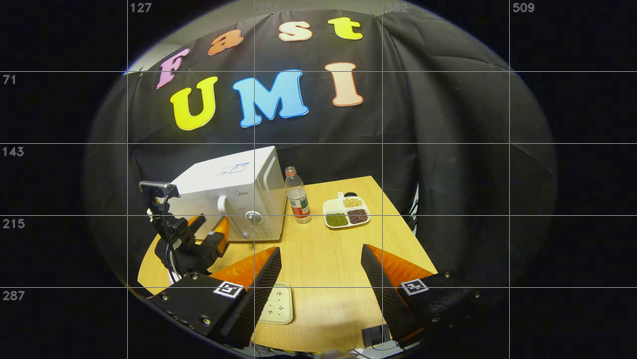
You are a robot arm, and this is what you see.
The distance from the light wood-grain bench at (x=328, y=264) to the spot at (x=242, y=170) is 37.4cm.
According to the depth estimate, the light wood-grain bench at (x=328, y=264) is 37.1cm from the camera.
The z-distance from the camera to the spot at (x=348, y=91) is 66.7cm.
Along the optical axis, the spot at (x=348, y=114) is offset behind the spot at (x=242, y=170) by 31.3cm.
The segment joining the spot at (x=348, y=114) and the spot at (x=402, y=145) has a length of 36.8cm.
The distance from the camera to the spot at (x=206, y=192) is 33.8cm.
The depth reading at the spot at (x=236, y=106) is 63.1cm.
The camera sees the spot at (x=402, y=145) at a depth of 79.4cm.
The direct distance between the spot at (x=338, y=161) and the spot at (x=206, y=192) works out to 64.1cm.
